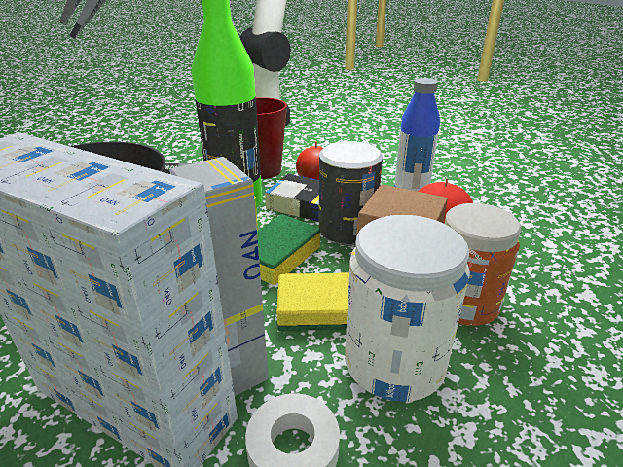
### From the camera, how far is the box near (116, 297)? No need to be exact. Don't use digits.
twenty-three centimetres

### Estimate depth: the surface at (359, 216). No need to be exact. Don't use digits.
forty-six centimetres

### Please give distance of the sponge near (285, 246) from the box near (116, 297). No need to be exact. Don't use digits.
twenty-nine centimetres

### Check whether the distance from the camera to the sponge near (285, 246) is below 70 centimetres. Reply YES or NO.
YES

